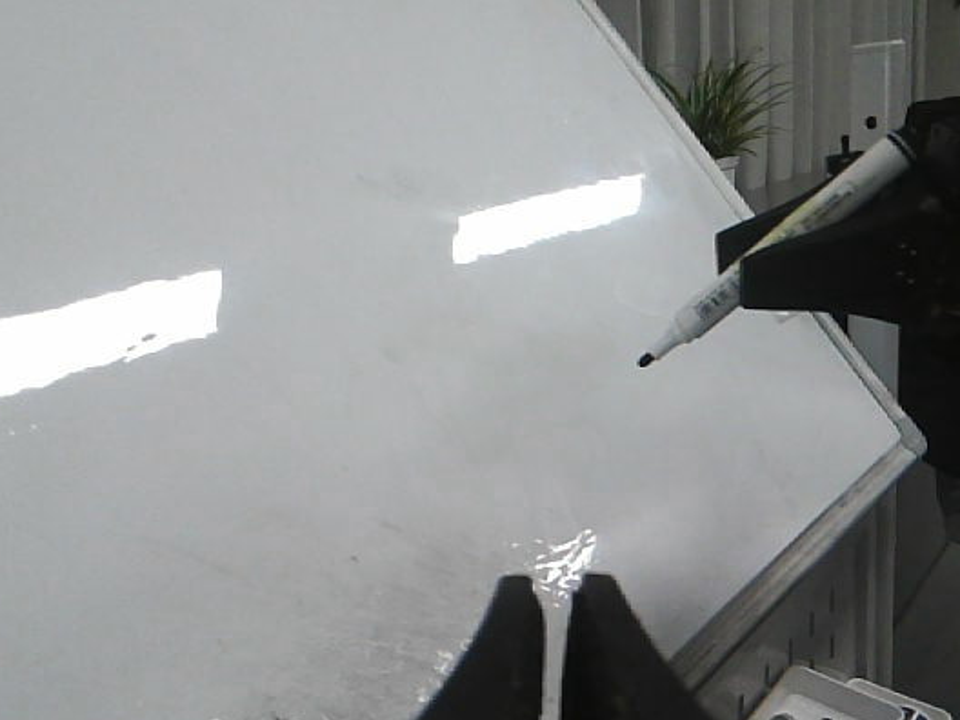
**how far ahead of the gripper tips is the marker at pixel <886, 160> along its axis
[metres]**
0.256m

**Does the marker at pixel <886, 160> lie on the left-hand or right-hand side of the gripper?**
right

